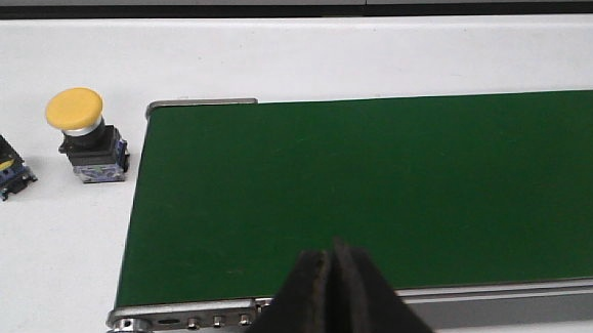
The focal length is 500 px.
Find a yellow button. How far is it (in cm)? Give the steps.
Position in the image: (76, 108)
Edge pixels: (46, 108), (101, 108)
Span in pixels = 101 - 46 = 55 px
Physical span ~ 3.7 cm
Depth = focal length * physical span / span in pixels = 500 * 3.7 / 55 = 33.6 cm
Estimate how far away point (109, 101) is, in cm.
46.0
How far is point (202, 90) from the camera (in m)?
0.47
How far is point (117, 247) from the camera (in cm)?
37.6
